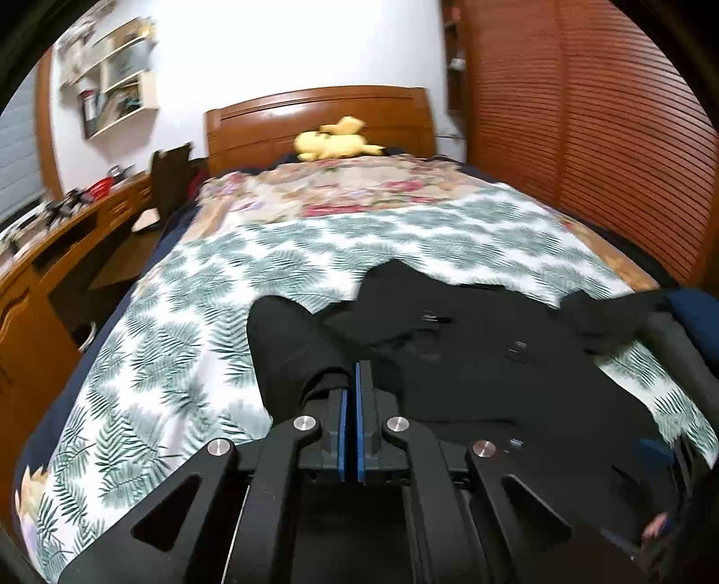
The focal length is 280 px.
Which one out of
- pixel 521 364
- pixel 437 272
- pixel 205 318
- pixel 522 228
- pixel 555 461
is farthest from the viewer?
pixel 522 228

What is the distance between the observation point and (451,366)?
1.085 feet

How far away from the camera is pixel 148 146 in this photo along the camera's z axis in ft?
3.973

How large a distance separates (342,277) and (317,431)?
0.440m

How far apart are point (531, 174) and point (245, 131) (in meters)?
1.501

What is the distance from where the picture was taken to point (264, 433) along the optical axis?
268 mm

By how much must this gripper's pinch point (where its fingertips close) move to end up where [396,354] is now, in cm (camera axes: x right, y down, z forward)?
(5.7, 3.0, 22.0)

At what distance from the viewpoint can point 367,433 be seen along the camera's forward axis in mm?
78

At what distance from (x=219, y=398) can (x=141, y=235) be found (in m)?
1.203

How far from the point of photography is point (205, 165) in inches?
52.05

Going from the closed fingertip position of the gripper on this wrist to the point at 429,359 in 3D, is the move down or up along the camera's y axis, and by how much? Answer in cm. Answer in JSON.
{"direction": "down", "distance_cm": 3.6}

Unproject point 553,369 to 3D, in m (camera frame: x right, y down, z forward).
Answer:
(0.276, 0.090, 0.301)

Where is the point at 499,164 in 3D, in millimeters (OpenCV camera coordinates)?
(729, -686, 1110)

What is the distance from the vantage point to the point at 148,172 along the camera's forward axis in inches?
50.65

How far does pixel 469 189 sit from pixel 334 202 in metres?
0.489

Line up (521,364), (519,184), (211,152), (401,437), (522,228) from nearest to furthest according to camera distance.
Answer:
(401,437)
(521,364)
(522,228)
(519,184)
(211,152)

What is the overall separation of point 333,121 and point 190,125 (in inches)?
35.27

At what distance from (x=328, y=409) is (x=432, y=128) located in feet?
6.268

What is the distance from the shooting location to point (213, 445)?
6.6 centimetres

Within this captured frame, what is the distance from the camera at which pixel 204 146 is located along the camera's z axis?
1.342 m

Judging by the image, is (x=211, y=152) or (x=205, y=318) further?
(x=211, y=152)

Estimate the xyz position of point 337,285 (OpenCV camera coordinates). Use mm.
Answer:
(-25, -31, 489)

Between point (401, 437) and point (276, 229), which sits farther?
point (276, 229)

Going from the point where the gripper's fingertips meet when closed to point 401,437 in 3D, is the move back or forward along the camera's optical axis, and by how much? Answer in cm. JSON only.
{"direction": "back", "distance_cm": 5.6}

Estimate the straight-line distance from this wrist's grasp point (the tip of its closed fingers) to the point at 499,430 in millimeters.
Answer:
230

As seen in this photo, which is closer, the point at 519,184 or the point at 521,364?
the point at 521,364

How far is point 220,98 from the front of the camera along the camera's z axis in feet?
3.903
